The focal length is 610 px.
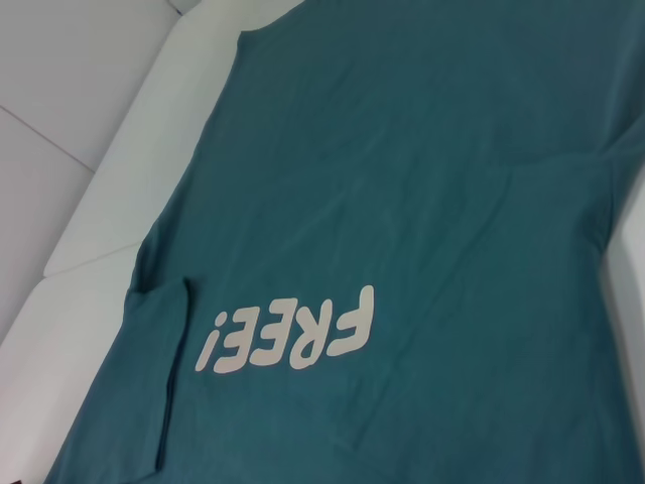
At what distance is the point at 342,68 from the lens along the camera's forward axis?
609mm

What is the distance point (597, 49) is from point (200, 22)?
33.55 inches

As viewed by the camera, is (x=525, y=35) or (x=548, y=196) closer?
(x=548, y=196)

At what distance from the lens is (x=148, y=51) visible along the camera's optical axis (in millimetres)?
1152

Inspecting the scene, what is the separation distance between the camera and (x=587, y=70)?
0.378 meters

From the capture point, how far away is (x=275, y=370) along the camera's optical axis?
0.419 m

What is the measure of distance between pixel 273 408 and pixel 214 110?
0.493 metres

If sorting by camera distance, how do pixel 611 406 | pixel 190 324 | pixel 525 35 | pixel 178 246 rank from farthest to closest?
1. pixel 178 246
2. pixel 190 324
3. pixel 525 35
4. pixel 611 406

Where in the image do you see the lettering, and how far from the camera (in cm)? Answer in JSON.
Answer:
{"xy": [285, 335], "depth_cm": 43.3}

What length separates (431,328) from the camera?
34.6cm

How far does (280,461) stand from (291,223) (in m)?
0.206

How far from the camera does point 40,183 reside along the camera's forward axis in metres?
0.962

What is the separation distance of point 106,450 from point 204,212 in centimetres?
24.8

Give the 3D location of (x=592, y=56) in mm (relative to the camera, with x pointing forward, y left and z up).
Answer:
(381, -162, 116)

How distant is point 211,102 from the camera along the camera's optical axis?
32.30 inches

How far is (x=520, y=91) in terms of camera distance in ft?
1.338

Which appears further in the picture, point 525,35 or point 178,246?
point 178,246

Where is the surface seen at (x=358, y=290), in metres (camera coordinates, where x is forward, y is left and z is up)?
(0.406, -0.020, -0.031)
